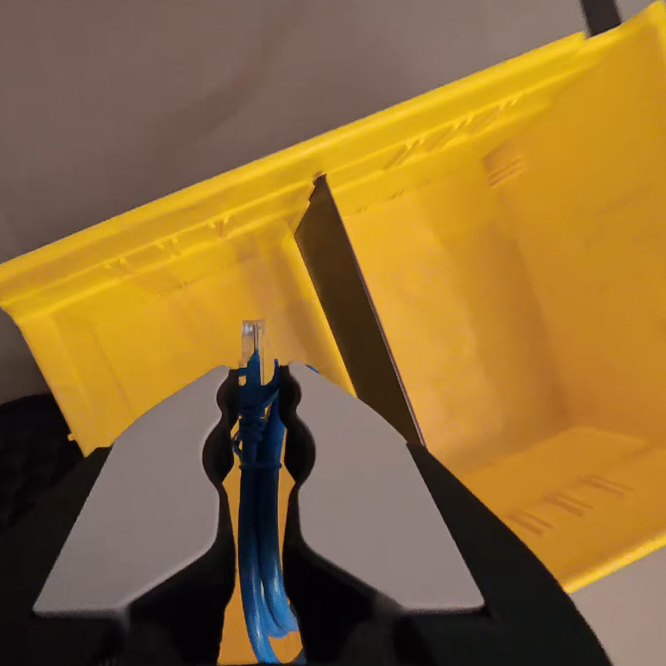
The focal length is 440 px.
> Measure the straight-line distance from the spot at (550,272) to the spot at (293,501).
[a] 15.7cm
[b] 9.2cm
[c] 26.7cm
[d] 45.4cm
c
> Measure the straight-line distance from the spot at (594,400) to the spot at (139,191).
[a] 30.4cm
[b] 14.6cm
[c] 43.9cm
[d] 21.1cm
a
> Measure the straight-line distance from the spot at (231,563) to the spot at (446,128).
[a] 20.5cm
[b] 32.6cm
a
> How far does the camera sit from the spot at (139,191)?
[a] 5.6cm
[b] 25.3cm
[c] 11.9cm
b
